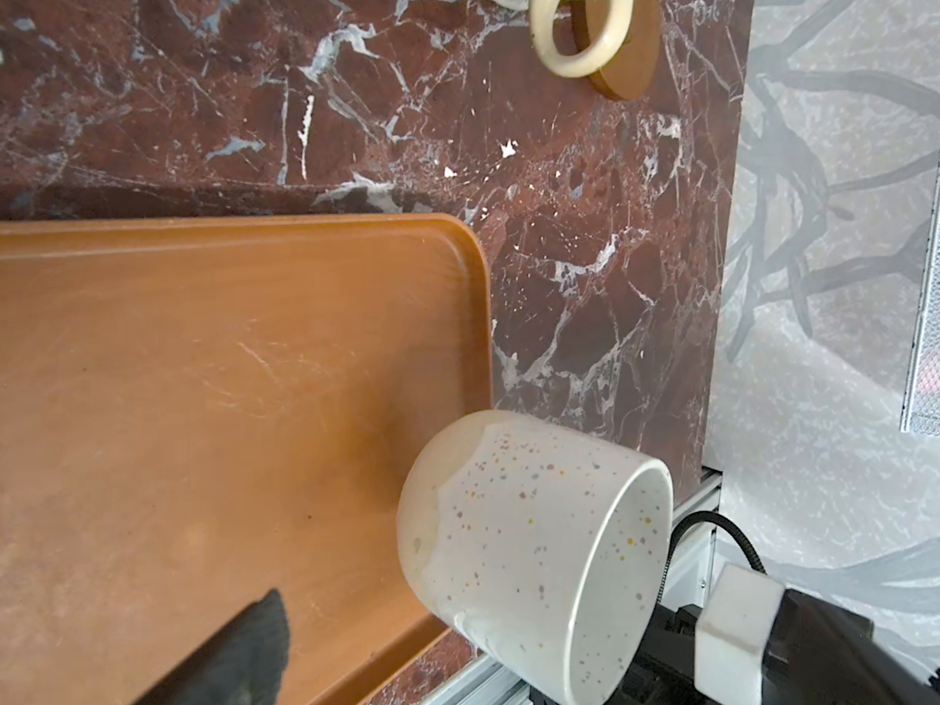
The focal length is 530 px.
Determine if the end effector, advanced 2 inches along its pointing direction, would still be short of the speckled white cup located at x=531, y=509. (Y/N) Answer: Y
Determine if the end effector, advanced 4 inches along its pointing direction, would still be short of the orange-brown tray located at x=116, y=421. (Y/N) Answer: N
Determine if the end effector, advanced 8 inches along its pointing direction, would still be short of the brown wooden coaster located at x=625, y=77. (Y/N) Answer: Y
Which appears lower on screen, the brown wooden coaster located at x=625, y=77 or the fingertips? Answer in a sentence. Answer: The fingertips are lower in the picture.
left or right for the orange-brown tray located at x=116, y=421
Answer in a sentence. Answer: In the photo, the orange-brown tray located at x=116, y=421 is found to the left of the gripper.
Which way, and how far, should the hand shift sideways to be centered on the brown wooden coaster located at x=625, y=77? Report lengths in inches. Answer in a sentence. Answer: The sideways correction needed to align the end effector with the brown wooden coaster located at x=625, y=77 is 2.8 inches right.
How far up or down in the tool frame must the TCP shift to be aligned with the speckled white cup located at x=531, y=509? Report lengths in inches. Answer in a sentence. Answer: The TCP, moving up or down in the gripper's own frame to center on the speckled white cup located at x=531, y=509, needs to go 1.9 inches down.
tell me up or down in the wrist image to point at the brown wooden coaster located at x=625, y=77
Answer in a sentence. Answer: To point straight at the brown wooden coaster located at x=625, y=77, the robot's hand shifts in its camera picture up.
